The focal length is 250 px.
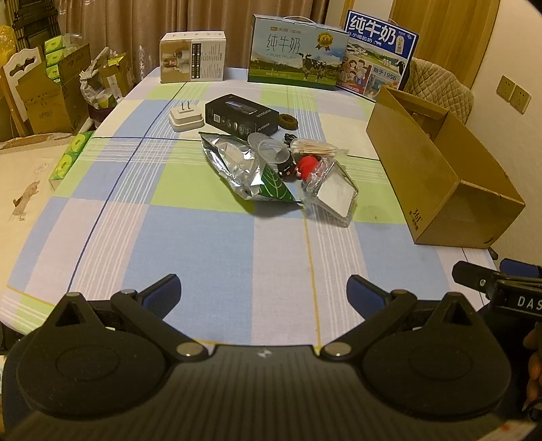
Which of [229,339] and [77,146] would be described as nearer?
[229,339]

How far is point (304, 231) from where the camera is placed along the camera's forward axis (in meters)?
0.334

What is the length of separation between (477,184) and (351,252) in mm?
363

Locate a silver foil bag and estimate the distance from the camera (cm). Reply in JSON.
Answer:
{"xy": [236, 165], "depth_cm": 35.5}

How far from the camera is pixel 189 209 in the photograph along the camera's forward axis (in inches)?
13.13

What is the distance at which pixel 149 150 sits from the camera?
41.1 cm

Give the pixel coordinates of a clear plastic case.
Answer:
[333, 191]

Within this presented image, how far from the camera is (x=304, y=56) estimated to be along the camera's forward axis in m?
0.610

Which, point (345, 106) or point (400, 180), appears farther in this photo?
point (345, 106)

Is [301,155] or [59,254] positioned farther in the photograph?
[301,155]

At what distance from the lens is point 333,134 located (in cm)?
51.9

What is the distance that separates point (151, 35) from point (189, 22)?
283 mm

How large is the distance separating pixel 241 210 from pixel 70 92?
1.137 m

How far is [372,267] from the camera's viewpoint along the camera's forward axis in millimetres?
307

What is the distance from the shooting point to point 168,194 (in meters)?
0.347

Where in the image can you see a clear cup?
(271,149)

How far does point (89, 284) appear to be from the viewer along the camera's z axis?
23.8 cm

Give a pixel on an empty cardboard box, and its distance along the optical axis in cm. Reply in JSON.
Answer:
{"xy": [437, 176], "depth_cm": 29.0}

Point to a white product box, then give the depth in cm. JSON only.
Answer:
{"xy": [193, 56], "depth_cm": 56.7}

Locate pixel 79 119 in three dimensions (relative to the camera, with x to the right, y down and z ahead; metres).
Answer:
(-0.917, -0.475, 0.940)

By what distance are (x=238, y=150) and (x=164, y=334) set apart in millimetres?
330

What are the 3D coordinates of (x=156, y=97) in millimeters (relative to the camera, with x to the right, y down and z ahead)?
(-272, -297, 549)

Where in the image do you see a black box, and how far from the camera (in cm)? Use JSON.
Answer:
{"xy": [242, 113], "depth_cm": 44.0}
